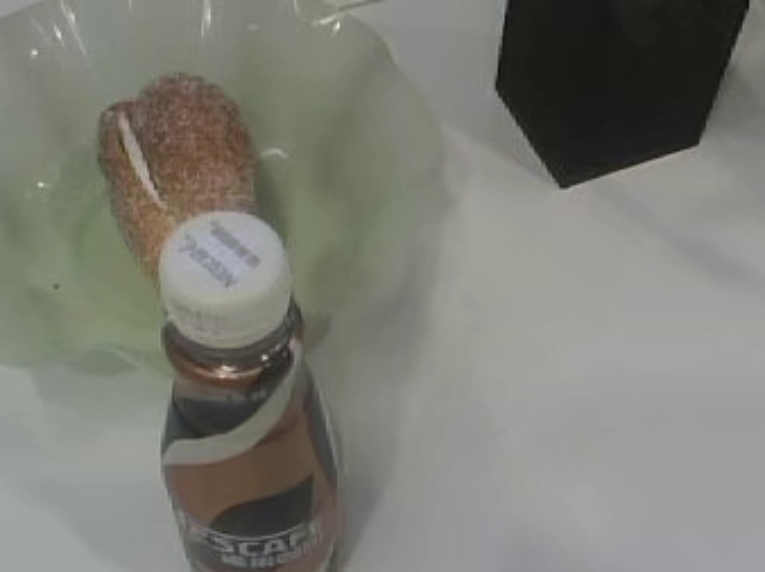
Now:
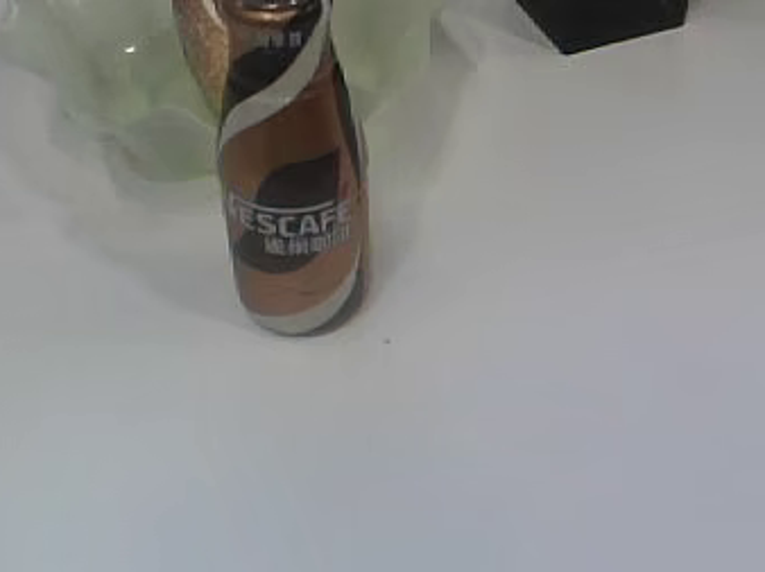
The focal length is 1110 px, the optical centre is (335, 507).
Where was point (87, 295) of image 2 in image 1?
[8, 549]
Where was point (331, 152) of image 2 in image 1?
[301, 482]
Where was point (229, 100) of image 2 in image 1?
[177, 428]
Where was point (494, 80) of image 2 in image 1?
[481, 223]
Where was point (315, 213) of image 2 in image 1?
[282, 537]
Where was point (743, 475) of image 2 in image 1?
out of view
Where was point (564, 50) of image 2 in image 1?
[563, 182]
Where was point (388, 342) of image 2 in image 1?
out of view
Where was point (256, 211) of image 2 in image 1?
[212, 534]
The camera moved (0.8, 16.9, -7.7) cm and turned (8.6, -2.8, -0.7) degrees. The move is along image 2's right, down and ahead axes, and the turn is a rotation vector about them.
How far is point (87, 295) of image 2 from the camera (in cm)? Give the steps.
Match in image 1: (8, 549)
Lens distortion: small
With the camera's turn undone = (8, 549) rotated by (-8.6, 2.8, 0.7) degrees = (60, 713)
Shift in y = 713 - 295 = 418 px
Pixels from centre = 713 - 507 = 206 px
Depth = (focal length × move down - pixels from centre × move ahead) / shift = (1110 × 16.9 - 206 × (-7.7)) / 418 = (18759 - (-1586.2)) / 418 = 20345.2 / 418 = 48.7 cm
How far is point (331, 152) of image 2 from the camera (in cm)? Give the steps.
Match in image 1: (301, 482)
Lens distortion: small
With the camera's turn undone = (301, 482) rotated by (-8.6, 2.8, 0.7) degrees = (355, 649)
Shift in y = 649 - 152 = 497 px
Pixels from centre = 649 - 507 = 142 px
Depth = (focal length × move down - pixels from centre × move ahead) / shift = (1110 × 16.9 - 142 × (-7.7)) / 497 = (18759 - (-1093.4)) / 497 = 19852.4 / 497 = 39.9 cm
